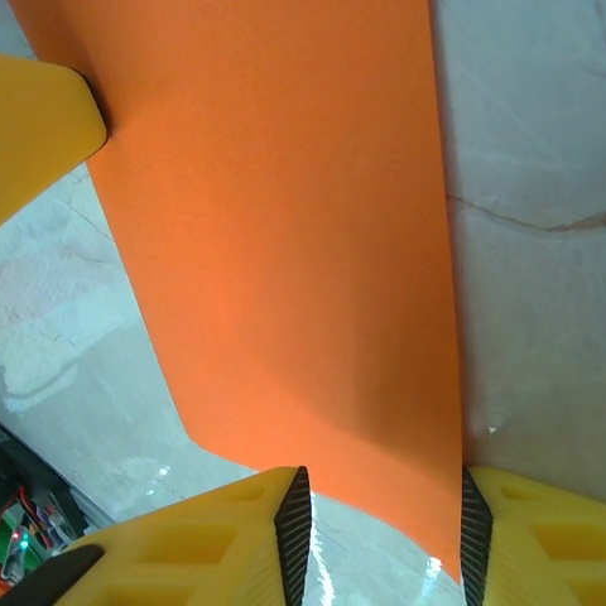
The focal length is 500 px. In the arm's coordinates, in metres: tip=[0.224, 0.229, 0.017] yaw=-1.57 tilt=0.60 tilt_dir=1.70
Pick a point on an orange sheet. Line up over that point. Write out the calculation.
Orange sheet: at (267, 173)
Going straight down, the gripper lands at: (408, 458)
Offset right in the image ≈ -0.028 m
Offset up in the image ≈ 0.054 m
Image right, in the arm's axes = (cos(yaw), sin(yaw)) = (cos(-1.57), sin(-1.57)) = (0.001, -1.000)
Image up, in the arm's axes = (-sin(yaw), cos(yaw)) = (1.000, 0.001)
Move = offset right * image right + offset up * image up = -0.028 * (0.001, -1.000) + 0.054 * (1.000, 0.001) = (0.054, 0.028) m
Goal = tip + move = (0.224, 0.229) + (0.054, 0.028) = (0.278, 0.257) m
Length of the move = sqrt(0.054^2 + 0.028^2) = 0.061 m
Lined up already (within 0.02 m)? 0.061 >= 0.02, so no
